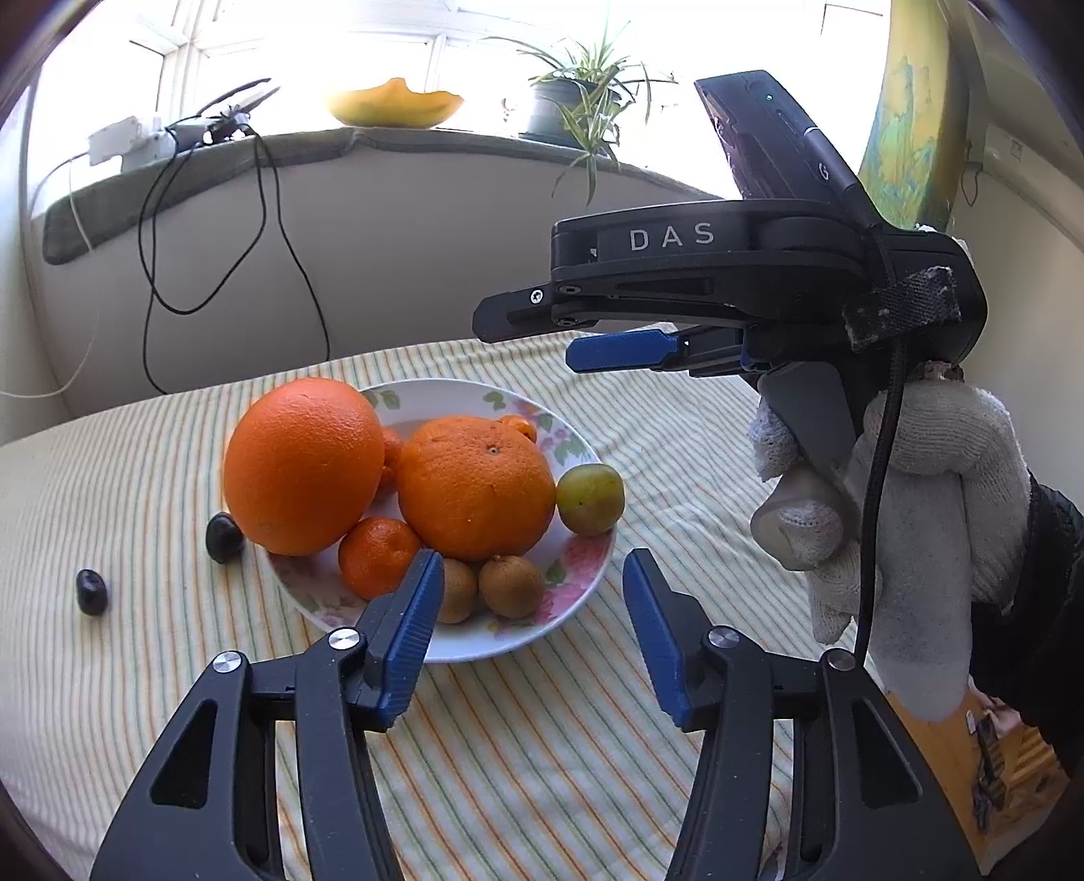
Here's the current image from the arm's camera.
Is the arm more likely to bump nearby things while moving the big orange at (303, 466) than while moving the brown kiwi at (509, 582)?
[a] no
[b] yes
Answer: [b]
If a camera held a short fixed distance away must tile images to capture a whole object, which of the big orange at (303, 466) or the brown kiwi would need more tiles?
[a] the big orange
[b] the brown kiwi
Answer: [a]
